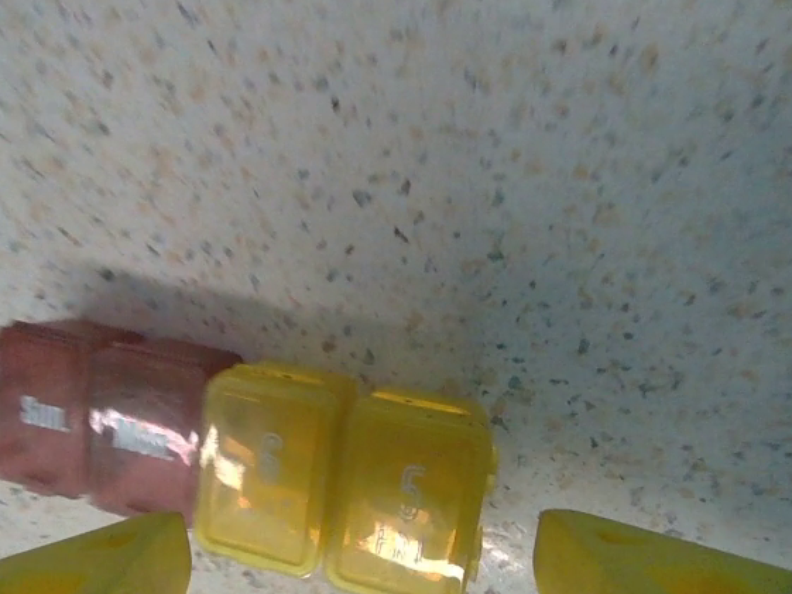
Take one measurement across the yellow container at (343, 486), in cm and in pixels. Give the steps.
True span ~ 2.8 cm
Edges: (336, 484), (480, 515)
Span in pixels = sqrt((480 - 336)**2 + (515 - 484)**2) = 147 px
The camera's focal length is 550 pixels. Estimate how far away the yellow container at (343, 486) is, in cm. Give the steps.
Distance from the camera = focal length * true span / span in pixels = 550 * 2.8 / 147 = 10.5 cm
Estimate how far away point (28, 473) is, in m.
0.131
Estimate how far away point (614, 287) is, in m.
0.112
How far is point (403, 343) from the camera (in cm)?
12.5
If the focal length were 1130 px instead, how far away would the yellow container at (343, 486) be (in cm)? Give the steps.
Distance from the camera = focal length * true span / span in pixels = 1130 * 2.8 / 147 = 21.5 cm
